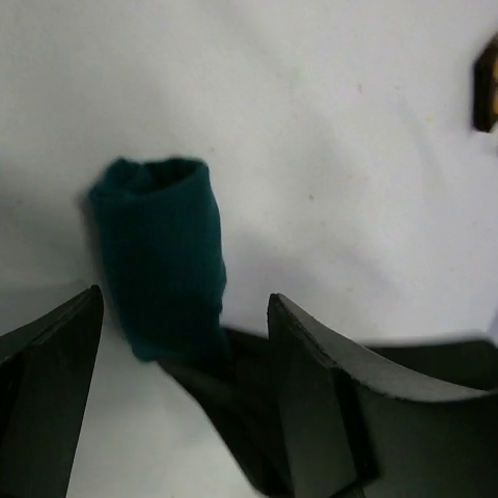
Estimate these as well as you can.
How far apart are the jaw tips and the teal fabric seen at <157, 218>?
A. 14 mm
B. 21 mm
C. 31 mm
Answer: C.
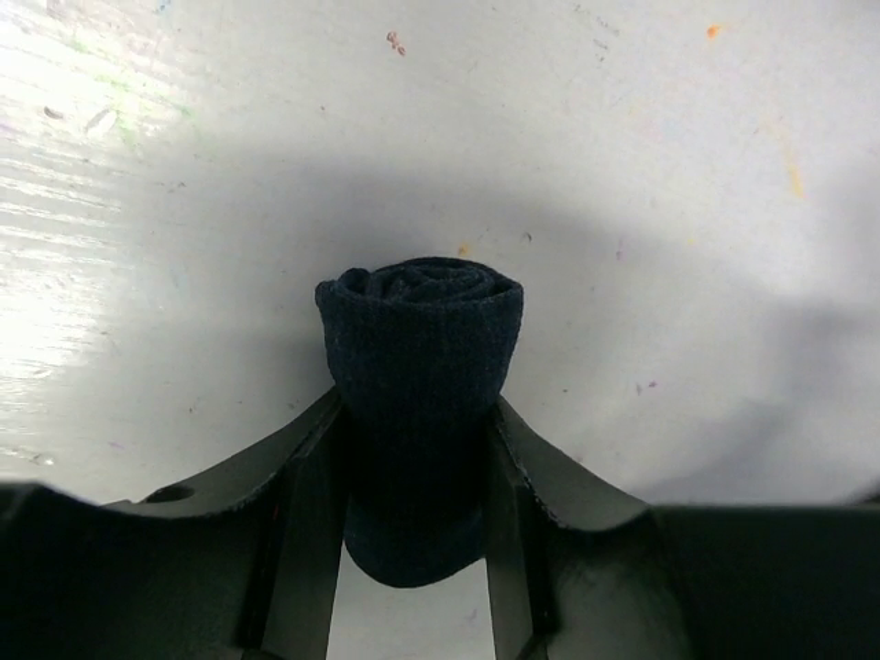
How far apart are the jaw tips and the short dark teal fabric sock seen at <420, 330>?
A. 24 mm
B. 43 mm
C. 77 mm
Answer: B.
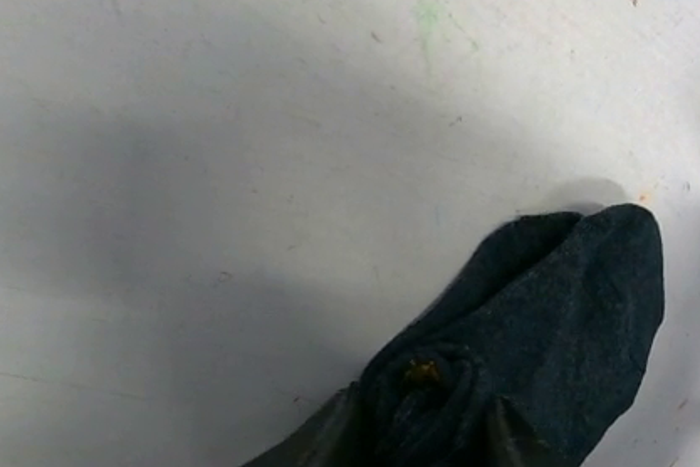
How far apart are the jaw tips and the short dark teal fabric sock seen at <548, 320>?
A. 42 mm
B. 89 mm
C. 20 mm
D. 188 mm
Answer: A.
